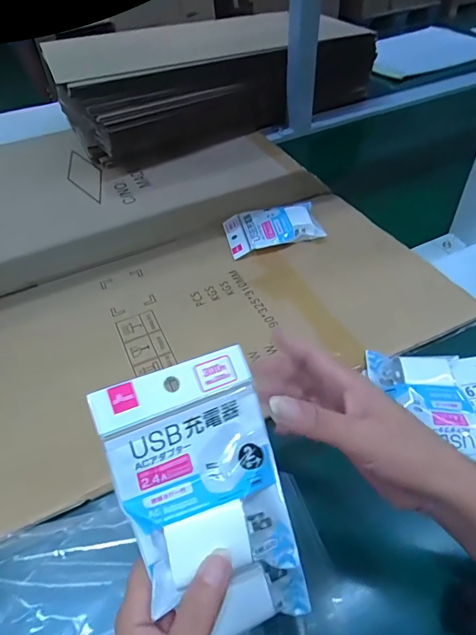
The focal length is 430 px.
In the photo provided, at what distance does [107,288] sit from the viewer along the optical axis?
56.2 centimetres

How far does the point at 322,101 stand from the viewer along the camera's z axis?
1.045 metres

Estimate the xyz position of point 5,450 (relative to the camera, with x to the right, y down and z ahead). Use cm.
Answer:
(-21.5, 12.3, 39.8)

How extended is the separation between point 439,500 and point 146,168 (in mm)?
703

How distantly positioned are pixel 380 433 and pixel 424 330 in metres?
0.315

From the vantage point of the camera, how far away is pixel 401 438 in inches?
10.40

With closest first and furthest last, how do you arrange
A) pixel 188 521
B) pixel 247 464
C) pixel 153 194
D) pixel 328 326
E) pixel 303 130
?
pixel 188 521, pixel 247 464, pixel 328 326, pixel 153 194, pixel 303 130

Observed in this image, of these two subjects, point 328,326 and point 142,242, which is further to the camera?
point 142,242

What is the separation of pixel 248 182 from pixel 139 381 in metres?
0.572

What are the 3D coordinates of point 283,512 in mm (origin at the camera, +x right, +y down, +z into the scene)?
(28, 121, 266)

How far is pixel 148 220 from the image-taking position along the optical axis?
0.691 m

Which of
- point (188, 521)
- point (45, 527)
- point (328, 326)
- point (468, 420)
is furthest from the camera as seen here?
point (328, 326)

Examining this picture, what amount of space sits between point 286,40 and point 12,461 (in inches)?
32.10

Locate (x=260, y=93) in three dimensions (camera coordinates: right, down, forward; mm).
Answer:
(45, -443, 852)

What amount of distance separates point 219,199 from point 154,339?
334 mm

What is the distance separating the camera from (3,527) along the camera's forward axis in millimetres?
366

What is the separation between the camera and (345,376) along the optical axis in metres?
0.294

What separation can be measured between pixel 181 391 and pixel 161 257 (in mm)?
387

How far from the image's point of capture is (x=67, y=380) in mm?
453

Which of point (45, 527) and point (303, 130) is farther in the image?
point (303, 130)

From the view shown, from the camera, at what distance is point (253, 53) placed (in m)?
0.804

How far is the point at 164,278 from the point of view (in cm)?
57.4

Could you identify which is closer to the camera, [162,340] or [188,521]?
[188,521]
